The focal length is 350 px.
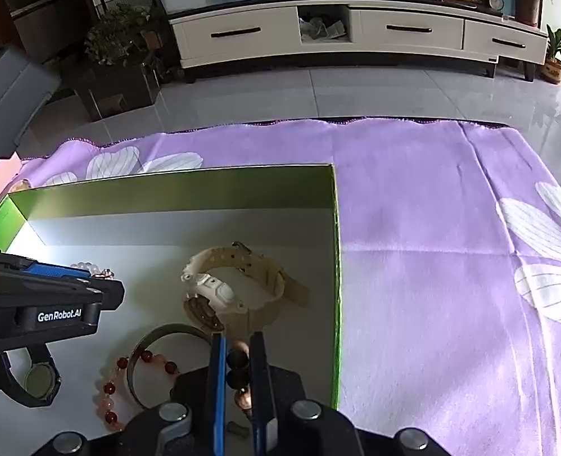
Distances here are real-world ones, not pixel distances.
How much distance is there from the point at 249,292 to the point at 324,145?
189mm

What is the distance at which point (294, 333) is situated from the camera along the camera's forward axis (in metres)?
0.205

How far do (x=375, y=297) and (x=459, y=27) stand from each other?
177.7 cm

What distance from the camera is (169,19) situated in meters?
1.381

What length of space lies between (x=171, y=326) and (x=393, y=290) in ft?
0.492

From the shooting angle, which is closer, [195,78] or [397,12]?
[397,12]

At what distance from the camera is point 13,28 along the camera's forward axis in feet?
5.470

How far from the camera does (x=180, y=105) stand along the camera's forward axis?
1.502m

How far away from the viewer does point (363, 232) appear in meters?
0.264

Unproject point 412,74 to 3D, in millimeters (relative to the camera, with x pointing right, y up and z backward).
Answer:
(685, 780, -1547)

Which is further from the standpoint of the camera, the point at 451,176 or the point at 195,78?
the point at 195,78

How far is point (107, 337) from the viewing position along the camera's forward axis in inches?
8.41

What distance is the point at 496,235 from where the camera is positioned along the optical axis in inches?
9.80

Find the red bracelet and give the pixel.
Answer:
(116, 391)

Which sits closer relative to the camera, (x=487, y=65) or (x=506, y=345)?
(x=506, y=345)

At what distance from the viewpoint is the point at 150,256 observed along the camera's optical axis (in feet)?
0.862

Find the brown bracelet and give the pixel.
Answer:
(236,365)

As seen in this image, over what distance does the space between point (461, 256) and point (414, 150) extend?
14.0cm

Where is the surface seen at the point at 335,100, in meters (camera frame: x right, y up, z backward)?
(0.240, 0.532, -1.374)

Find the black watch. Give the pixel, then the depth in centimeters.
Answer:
(34, 377), 18.6 centimeters
